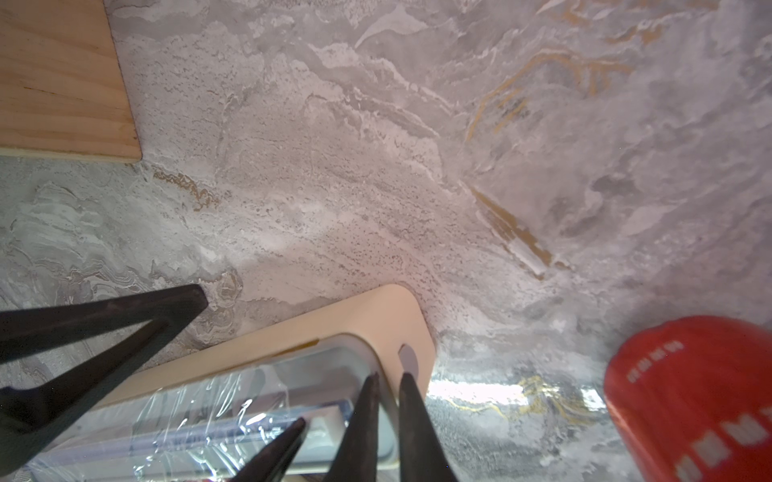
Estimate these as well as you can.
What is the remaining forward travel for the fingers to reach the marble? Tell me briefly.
About 6.6 cm.
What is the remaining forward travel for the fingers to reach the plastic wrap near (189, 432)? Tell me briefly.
About 1.3 cm.
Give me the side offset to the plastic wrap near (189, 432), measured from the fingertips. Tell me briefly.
9.5 cm left to line up with the plastic wrap near (189, 432).
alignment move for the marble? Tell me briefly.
About 5.9 cm right and 6.2 cm up.
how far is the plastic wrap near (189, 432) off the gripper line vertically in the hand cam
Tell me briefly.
4.9 cm down relative to the gripper axis.
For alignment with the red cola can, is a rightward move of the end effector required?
yes
